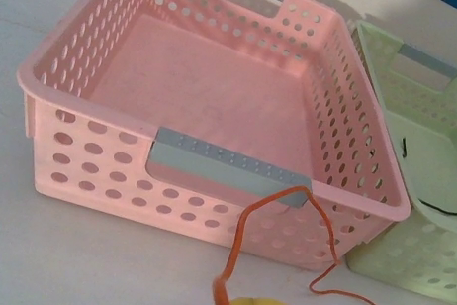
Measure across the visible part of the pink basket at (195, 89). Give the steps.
Real span ≈ 21.0 cm
Edges: (40, 46), (391, 146)
Apparent span = √((391 − 40)² + (146 − 46)²) = 365 px
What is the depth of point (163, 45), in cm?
38.4
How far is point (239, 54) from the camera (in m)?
0.432
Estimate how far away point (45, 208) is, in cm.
22.1
